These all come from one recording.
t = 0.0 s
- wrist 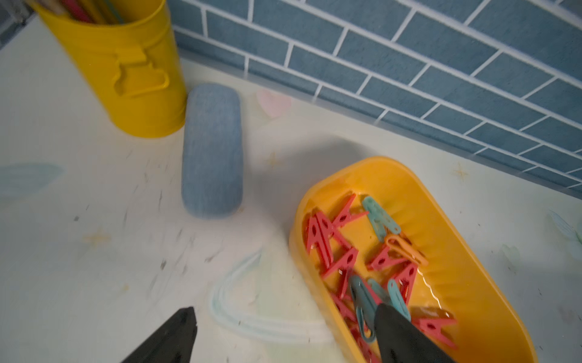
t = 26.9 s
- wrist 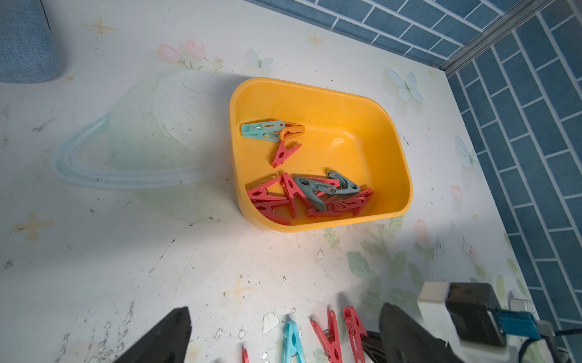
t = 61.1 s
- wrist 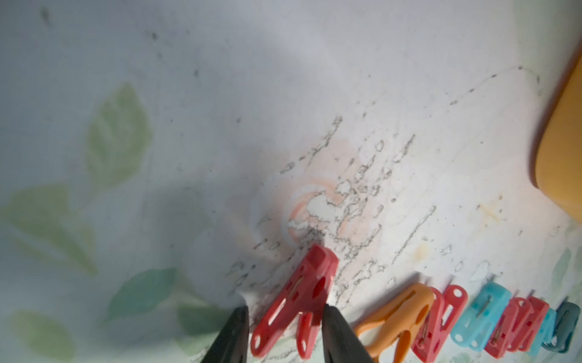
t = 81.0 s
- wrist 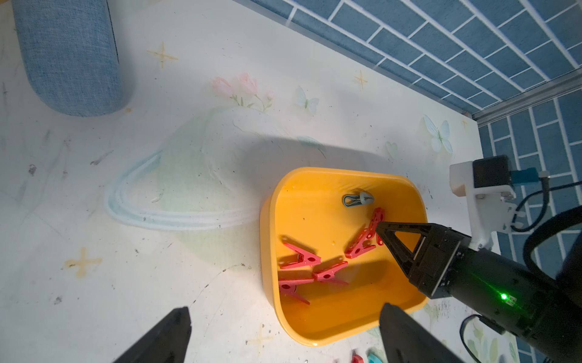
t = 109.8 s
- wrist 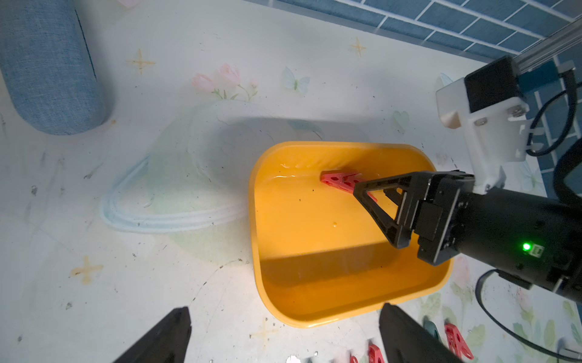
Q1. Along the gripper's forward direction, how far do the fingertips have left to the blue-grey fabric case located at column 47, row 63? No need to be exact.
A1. 146 millimeters

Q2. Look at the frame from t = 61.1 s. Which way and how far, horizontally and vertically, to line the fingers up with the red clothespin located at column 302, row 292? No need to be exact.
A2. Right by 7 millimeters and up by 11 millimeters

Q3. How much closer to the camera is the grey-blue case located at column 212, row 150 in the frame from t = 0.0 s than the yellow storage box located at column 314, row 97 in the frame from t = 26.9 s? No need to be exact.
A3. 64 millimeters

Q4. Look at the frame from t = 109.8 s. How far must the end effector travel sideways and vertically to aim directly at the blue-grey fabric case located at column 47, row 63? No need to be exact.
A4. Left by 207 millimeters and up by 104 millimeters

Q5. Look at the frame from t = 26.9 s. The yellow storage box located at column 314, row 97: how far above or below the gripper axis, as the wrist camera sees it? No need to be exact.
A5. Up by 72 millimeters

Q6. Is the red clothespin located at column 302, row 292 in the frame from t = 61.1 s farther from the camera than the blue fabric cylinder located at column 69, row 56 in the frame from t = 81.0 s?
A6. No

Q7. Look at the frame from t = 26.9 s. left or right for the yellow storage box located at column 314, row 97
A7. Right

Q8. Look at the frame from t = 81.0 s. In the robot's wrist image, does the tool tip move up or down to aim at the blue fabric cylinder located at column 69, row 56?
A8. Up

